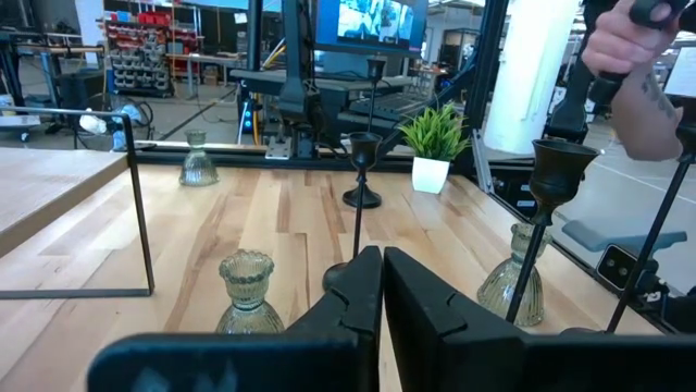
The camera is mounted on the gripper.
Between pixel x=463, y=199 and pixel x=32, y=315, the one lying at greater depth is pixel x=463, y=199.
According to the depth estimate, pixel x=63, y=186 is 25.5 cm from the camera.
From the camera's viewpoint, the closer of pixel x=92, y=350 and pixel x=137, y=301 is pixel x=92, y=350.
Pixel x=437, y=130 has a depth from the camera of 67.1 cm.
